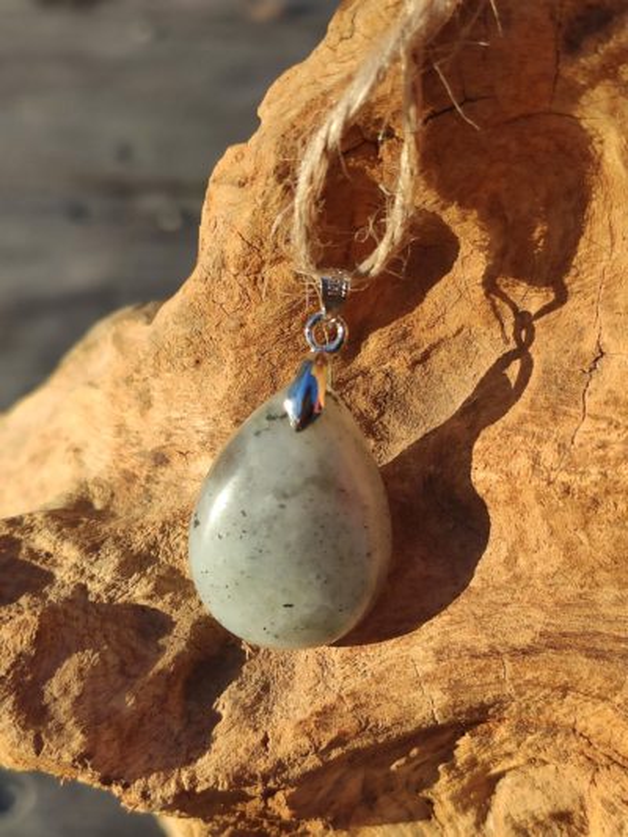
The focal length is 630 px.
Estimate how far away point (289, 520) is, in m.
0.08
